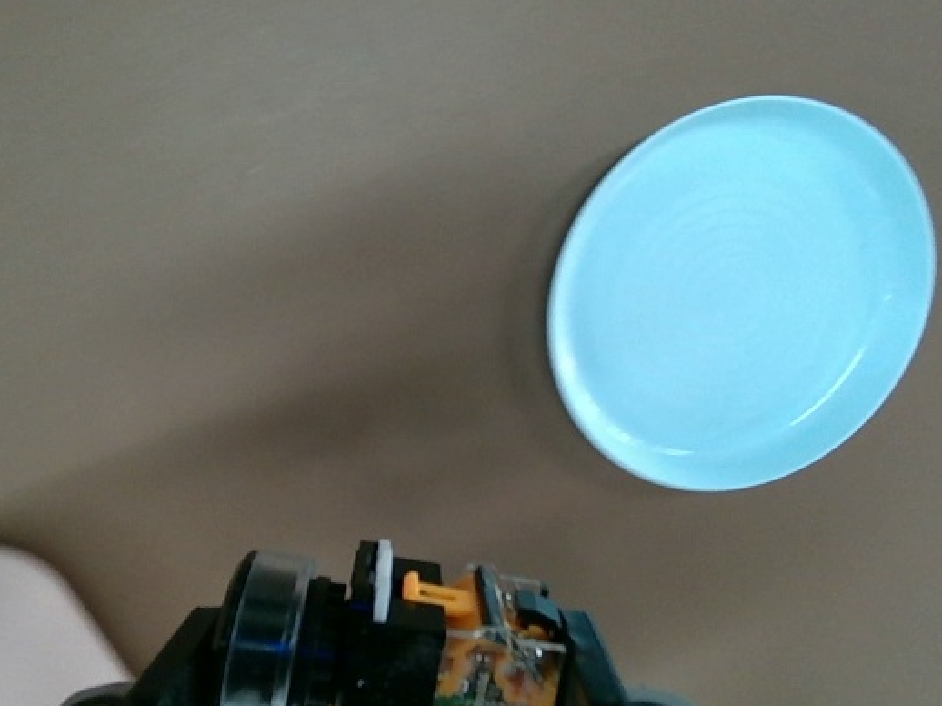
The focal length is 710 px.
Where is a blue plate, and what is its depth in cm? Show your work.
Location: (742, 282)
Edge pixels: (592, 441), (890, 143)
Span in pixels = sqrt((890 - 592)^2 + (441 - 143)^2) = 421 px
Real span: about 19.0 cm
Distance from the camera = focal length * real span / span in pixels = 710 * 19.0 / 421 = 32.0 cm
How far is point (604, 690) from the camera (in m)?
0.12
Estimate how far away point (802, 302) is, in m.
0.35
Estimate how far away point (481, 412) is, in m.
0.35
